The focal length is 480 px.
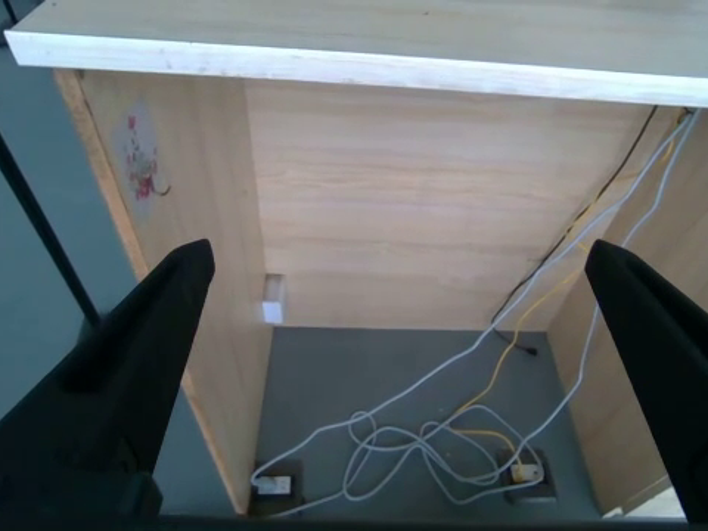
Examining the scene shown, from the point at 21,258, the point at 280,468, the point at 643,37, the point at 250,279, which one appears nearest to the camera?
the point at 643,37

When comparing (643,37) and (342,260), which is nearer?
(643,37)

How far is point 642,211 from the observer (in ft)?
3.12

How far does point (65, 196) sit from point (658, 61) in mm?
1684

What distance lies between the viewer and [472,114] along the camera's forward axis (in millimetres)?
858

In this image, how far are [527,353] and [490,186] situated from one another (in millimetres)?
528

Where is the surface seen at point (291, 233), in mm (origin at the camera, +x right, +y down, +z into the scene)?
(-129, -66, 1058)

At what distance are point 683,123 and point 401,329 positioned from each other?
0.76 m

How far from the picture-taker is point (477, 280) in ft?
3.88

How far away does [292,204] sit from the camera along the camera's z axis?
3.274 ft

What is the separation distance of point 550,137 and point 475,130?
0.14 meters

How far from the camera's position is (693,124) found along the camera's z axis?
2.726ft

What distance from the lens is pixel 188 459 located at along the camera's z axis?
1056 mm

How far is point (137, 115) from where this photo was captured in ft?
1.21

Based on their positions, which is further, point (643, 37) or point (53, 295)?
point (53, 295)

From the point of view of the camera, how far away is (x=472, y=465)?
3.615 ft

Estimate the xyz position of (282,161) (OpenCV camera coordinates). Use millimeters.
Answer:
(-128, -190, 924)

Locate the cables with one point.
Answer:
[443,428]
